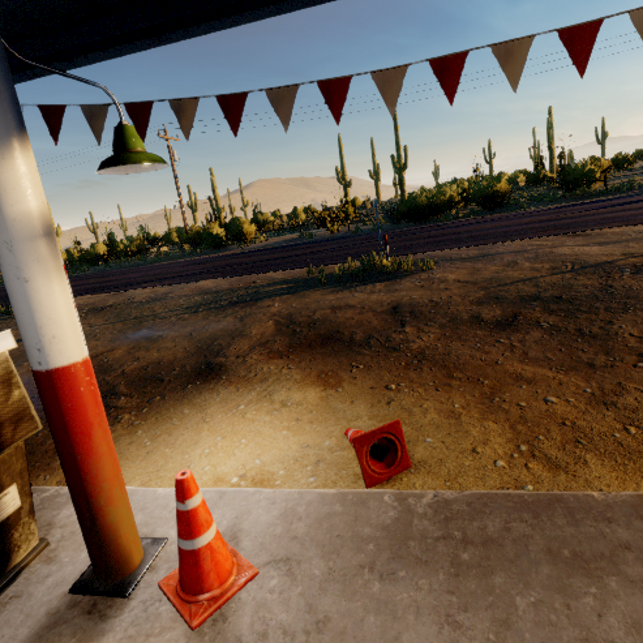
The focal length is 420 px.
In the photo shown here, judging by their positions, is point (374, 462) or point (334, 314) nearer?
point (374, 462)

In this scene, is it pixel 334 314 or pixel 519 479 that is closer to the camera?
pixel 519 479

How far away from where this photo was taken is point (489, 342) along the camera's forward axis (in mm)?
5541

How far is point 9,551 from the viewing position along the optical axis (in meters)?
2.79

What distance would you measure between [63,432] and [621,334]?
5.79m

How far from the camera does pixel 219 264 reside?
17826 mm

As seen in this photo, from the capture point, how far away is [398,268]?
33.6ft

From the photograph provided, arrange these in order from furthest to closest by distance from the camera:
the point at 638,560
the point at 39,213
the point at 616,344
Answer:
the point at 616,344
the point at 638,560
the point at 39,213

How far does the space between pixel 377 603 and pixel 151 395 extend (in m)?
4.25

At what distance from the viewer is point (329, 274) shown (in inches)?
447

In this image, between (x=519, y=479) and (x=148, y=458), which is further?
(x=148, y=458)

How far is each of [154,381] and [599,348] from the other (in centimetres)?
580

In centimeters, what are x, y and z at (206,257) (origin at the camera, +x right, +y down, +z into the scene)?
(-624, -356, 2252)

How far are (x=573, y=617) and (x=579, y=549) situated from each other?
0.42m

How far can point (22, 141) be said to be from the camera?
2.03 meters

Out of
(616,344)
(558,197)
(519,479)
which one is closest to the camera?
(519,479)

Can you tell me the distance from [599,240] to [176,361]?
32.1 ft

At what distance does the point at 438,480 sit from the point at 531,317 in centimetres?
370

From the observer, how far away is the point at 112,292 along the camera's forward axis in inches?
589

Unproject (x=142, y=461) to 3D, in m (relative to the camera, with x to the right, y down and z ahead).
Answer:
(-1.77, 1.36, 4.26)

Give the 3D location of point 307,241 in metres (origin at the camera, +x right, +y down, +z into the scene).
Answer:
(-0.77, -4.37, 22.23)

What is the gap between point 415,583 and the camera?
2.32 m

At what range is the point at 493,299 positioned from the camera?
7026 millimetres
